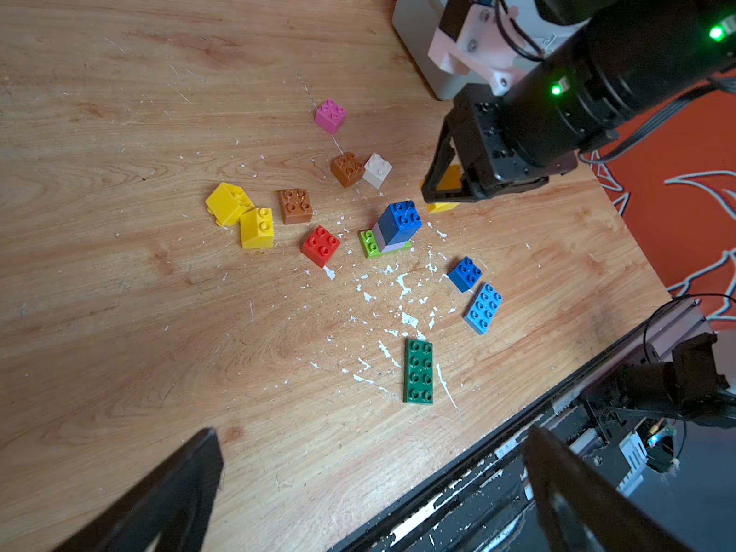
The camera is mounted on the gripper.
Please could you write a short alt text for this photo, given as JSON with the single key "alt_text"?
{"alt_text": "A robot arm reaches over a worn wooden tabletop scattered with colourful toy building bricks."}
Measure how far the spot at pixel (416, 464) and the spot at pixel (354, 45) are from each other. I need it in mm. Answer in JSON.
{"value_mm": 579}
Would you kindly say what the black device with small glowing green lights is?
A robot arm with a gripper
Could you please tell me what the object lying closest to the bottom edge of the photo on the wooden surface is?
A dark green toy building brick
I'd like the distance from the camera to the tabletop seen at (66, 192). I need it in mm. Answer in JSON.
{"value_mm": 296}
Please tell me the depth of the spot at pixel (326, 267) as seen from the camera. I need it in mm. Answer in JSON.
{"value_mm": 363}
